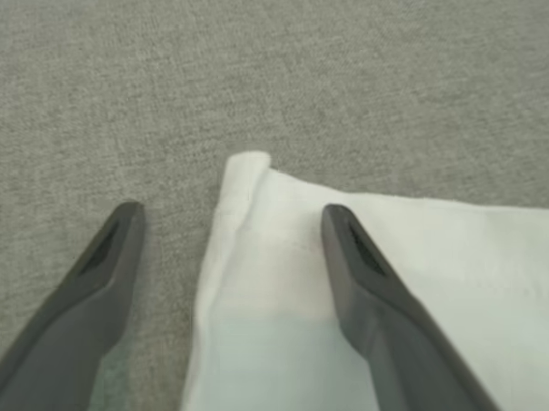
Camera distance of the surface at <231, 103>? I need it in inches.
Answer: 4.6 inches
Depth of the surface at <482, 349> from the viewer? I need it in inches.
Answer: 3.7 inches
Distance from the surface at <374, 151> to the surface at <482, 349>? I need it in inches.
Answer: 1.9 inches
Length of the straight line joining the surface at <414, 209> and the surface at <231, 103>? I need it in inches.
Answer: 2.1 inches
Could you estimate how far the surface at <374, 151> is from the camera? I need it in inches.
Answer: 4.4 inches
How far are the surface at <171, 105> and the surface at <431, 85> from each other? I need it in inches.
Answer: 2.8 inches
